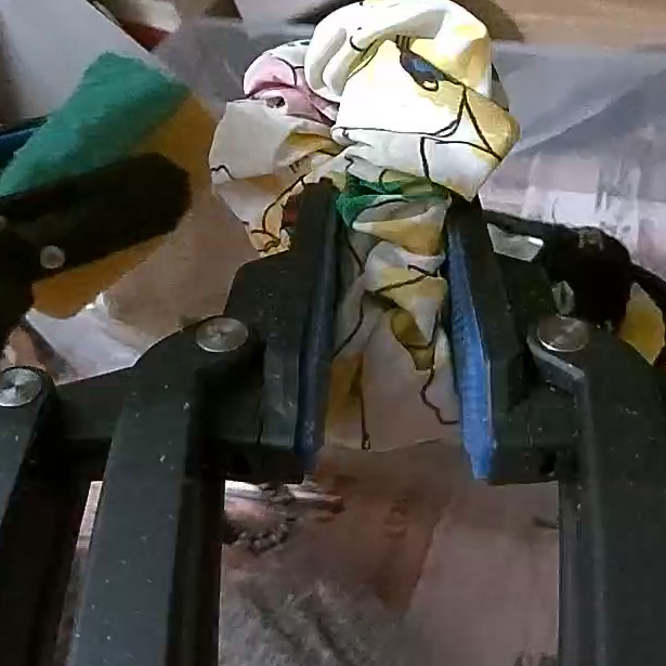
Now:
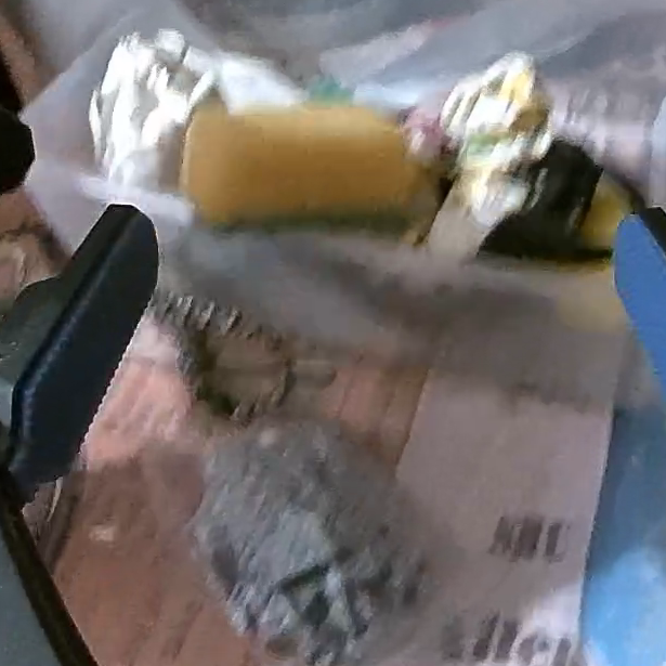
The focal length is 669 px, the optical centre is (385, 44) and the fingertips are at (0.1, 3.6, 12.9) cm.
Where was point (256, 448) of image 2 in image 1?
[255, 591]
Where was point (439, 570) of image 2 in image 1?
out of view
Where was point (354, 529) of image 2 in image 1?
out of view
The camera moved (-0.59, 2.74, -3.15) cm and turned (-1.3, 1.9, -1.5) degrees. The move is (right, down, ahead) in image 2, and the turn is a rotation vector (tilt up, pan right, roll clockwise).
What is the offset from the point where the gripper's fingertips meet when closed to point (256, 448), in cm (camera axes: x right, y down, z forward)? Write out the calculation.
Same point in image 1: (255, 591)
Lens distortion: too large to triangulate
Estimated depth ≈ 16.6 cm
Right of the camera ≈ -3.8 cm
Down from the camera ≈ 11.8 cm
From the fingertips = (right, down, depth) - fingertips = (-3.8, 11.8, 16.6) - (0.1, 3.6, 12.9) = (-3.9, 8.2, 3.7) cm
Between the fingers? no
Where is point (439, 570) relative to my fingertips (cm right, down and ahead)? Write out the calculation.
Same point in image 1: out of view, so can't triangulate
Estimated depth ≈ 14.7 cm
Right of the camera ≈ 1.5 cm
Down from the camera ≈ 15.1 cm
From the fingertips = (right, down, depth) - fingertips = (1.5, 15.1, 14.7) - (0.1, 3.6, 12.9) = (1.4, 11.5, 1.8) cm
Between the fingers? no
